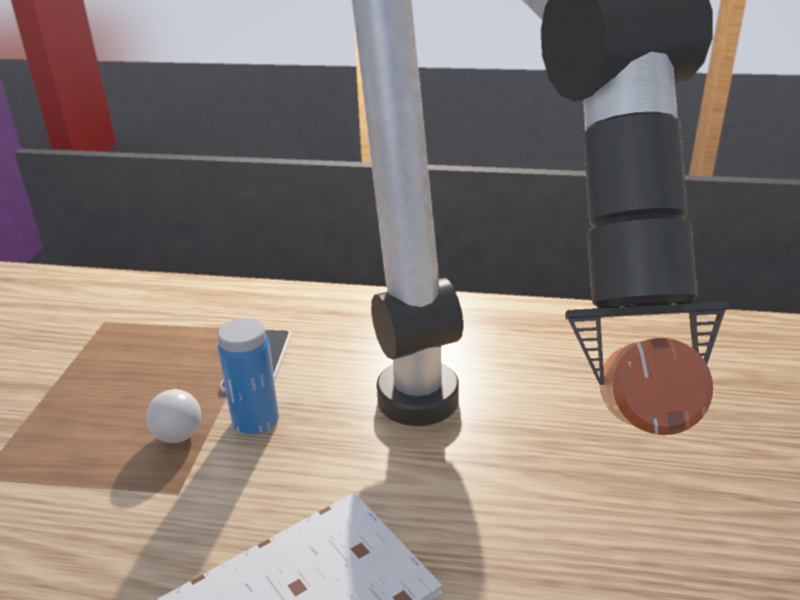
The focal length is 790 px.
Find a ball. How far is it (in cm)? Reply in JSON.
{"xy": [173, 416], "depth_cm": 96.0}
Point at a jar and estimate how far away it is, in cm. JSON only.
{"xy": [657, 386], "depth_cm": 50.7}
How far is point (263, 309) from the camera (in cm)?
126.5
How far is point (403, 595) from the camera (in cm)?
78.1
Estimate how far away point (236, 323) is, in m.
0.966
